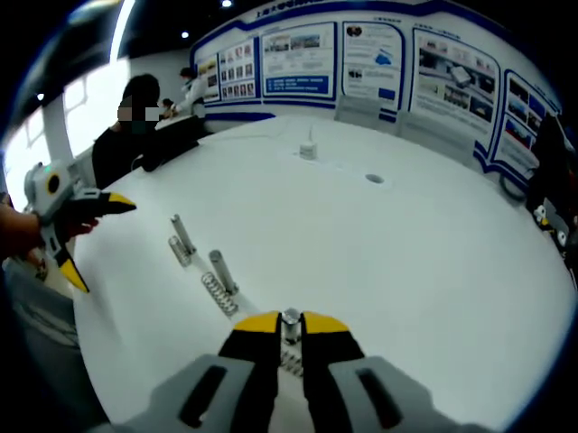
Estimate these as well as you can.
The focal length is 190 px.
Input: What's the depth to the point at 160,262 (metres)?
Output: 0.207 metres.
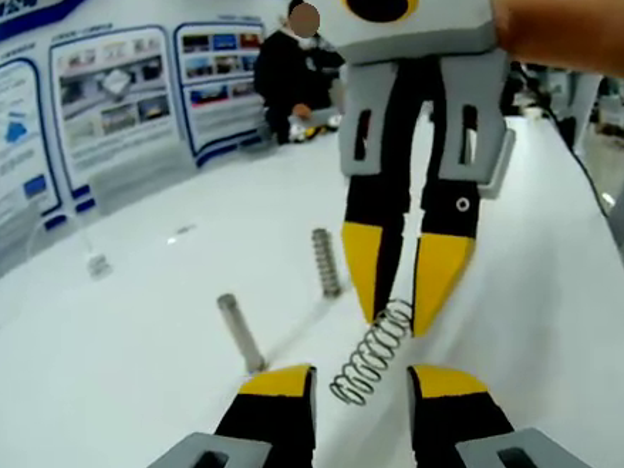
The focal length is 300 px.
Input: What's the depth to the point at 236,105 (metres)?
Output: 2.426 metres.
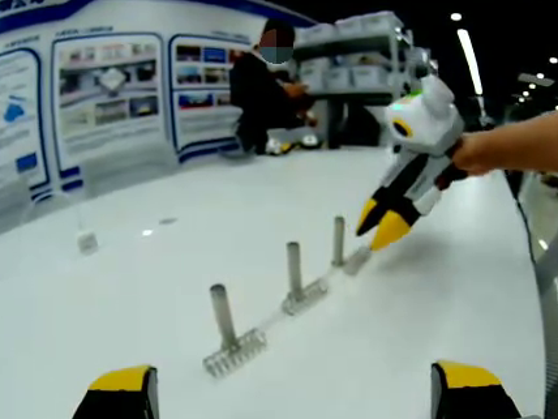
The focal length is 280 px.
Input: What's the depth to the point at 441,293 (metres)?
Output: 0.244 metres.
